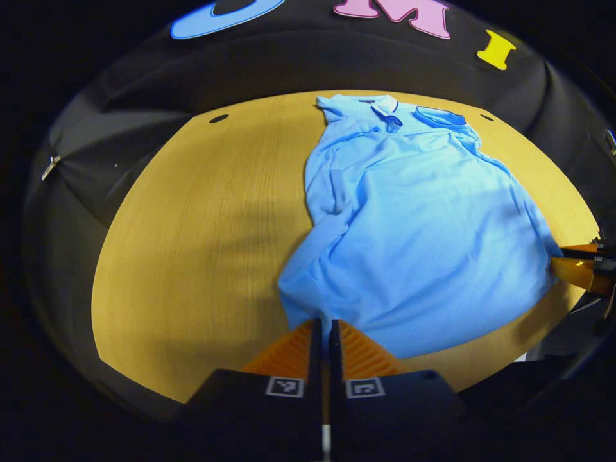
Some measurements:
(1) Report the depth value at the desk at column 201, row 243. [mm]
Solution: 204 millimetres
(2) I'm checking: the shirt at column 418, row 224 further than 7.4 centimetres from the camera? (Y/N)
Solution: Y
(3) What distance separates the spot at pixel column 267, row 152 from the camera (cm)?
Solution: 28.9 centimetres
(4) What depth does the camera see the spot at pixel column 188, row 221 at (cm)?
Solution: 22.6 centimetres
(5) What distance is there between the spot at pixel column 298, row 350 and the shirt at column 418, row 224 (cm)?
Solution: 16.5 centimetres
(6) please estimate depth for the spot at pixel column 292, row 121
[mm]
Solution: 348 millimetres
